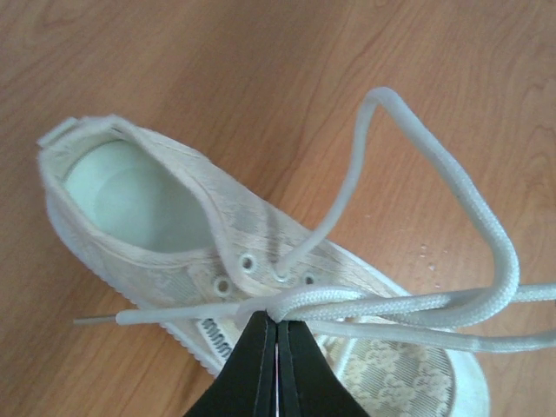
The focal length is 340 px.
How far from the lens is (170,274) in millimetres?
134

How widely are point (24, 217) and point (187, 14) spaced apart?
6.98 inches

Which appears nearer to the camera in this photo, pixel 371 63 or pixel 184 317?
pixel 184 317

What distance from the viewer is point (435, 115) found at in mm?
269

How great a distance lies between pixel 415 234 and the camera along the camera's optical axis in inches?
9.31

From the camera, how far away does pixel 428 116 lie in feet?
0.877

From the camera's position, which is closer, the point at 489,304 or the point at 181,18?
the point at 489,304

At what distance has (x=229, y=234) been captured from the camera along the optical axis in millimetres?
138

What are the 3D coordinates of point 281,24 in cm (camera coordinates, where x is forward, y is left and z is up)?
(26.3, -0.5, 14.5)

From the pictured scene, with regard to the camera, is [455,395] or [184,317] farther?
[455,395]

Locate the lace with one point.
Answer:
(409,302)

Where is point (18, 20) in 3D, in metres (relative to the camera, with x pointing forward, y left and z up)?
(0.221, 0.168, 0.124)

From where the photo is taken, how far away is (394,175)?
247 mm

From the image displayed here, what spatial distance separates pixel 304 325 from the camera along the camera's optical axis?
0.080 m

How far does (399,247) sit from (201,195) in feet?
0.491

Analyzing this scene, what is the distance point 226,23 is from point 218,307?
0.215 meters

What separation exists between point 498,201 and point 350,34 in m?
0.176

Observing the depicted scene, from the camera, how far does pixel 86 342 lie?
0.179 m
